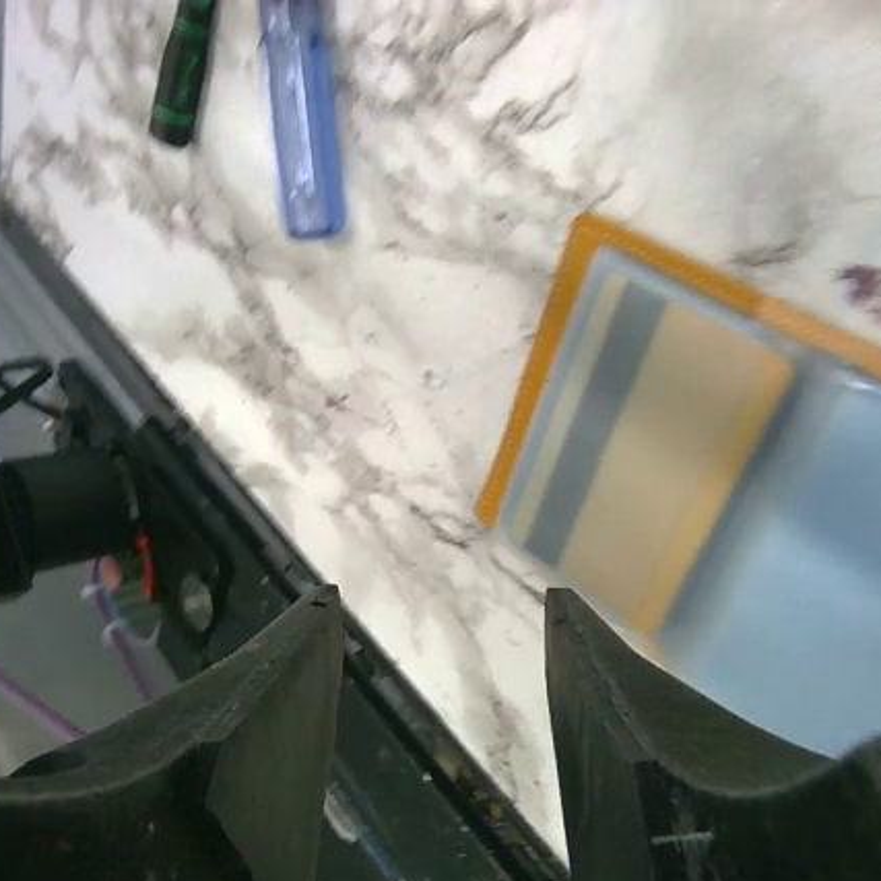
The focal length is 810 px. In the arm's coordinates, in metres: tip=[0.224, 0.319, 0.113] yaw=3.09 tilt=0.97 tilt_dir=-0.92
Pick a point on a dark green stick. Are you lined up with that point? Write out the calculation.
Dark green stick: pixel (182, 73)
Going straight down, the gripper lands at: (679, 527)
Offset right in the image: about -0.229 m
Offset up in the image: about 0.161 m
Image right, in the arm's axes = (cos(yaw), sin(yaw)) = (cos(3.09), sin(3.09)) = (-0.999, 0.052)
Image up, in the arm's axes = (-sin(yaw), cos(yaw)) = (-0.052, -0.999)
Move = offset right * image right + offset up * image up = -0.229 * (-0.999, 0.052) + 0.161 * (-0.052, -0.999) = (0.220, -0.173) m
New position = tip + move = (0.224, 0.319) + (0.220, -0.173) = (0.444, 0.146) m
Length of the move = sqrt(0.220^2 + (-0.173)^2) = 0.280 m
Lined up (within 0.02 m)? 0.280 >= 0.02, so no
